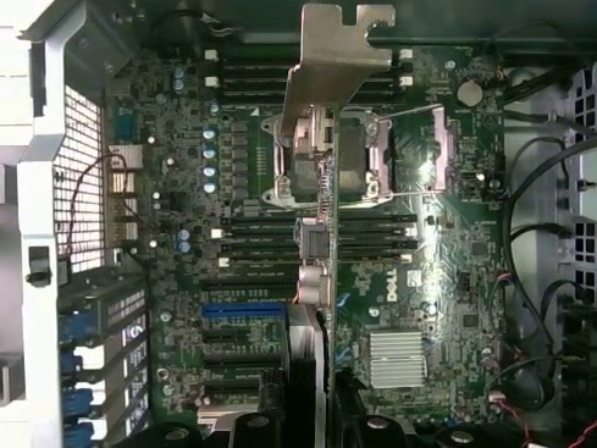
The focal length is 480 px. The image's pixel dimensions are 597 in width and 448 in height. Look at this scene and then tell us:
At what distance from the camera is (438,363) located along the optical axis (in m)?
0.385

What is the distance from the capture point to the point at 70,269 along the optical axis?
0.244m

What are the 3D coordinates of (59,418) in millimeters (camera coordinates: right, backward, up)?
(-114, -223, -93)

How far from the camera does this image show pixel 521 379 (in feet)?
1.265

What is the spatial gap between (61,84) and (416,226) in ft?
0.874

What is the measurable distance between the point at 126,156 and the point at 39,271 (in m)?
0.137

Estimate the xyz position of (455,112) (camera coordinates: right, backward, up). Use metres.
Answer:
(0.125, -0.385, 0.088)

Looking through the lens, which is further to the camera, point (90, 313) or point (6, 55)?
point (6, 55)

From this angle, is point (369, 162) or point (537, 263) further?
point (537, 263)

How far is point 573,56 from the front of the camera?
392 millimetres

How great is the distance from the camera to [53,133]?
0.777 feet

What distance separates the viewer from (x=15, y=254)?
0.383 m

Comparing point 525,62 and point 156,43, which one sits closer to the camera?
point 156,43

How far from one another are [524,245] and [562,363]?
99mm

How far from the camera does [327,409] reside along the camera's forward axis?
13.1 centimetres

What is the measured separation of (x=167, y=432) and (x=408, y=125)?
33.0 cm

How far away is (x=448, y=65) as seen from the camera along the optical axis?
38.4 cm

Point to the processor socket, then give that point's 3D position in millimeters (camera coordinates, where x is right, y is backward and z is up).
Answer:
(350, 160), at (41, -378, 49)
